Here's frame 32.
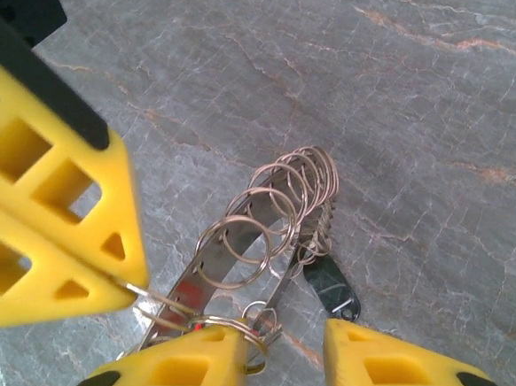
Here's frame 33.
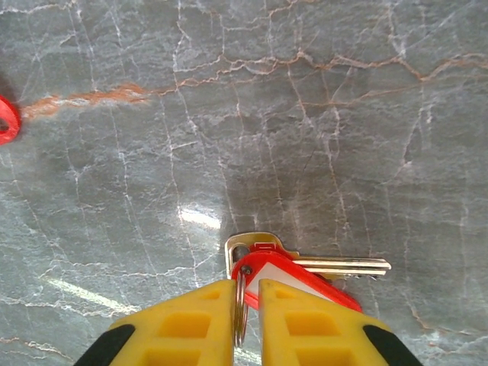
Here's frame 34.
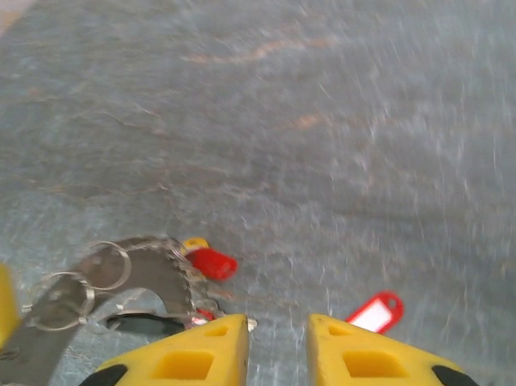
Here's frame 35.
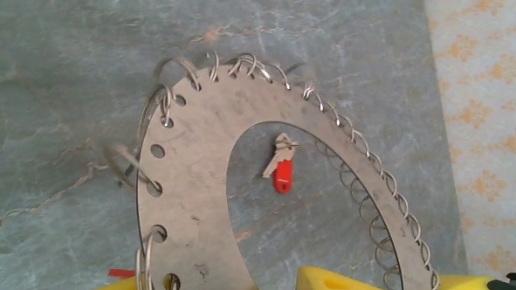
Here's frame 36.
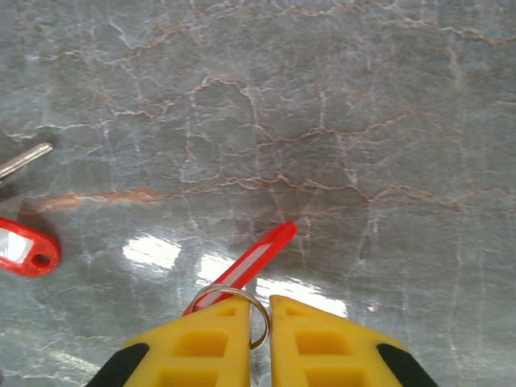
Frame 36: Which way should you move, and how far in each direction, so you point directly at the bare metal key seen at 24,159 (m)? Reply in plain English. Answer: 0.10 m left and 0.03 m up should do it.
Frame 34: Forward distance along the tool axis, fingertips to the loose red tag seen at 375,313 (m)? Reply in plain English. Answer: 0.10 m from the fingertips.
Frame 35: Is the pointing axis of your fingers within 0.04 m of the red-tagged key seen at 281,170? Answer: No
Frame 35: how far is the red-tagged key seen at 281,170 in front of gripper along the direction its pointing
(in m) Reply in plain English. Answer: 0.21 m ahead.
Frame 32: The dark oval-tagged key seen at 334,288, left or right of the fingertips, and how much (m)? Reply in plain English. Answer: Probably 0.03 m right.
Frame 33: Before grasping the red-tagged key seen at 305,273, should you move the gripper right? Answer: Yes
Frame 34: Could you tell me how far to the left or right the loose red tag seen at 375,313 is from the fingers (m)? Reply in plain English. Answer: It comes to 0.07 m right.
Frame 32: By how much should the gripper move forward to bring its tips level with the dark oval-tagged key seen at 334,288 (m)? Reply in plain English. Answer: That'd be 0.10 m.
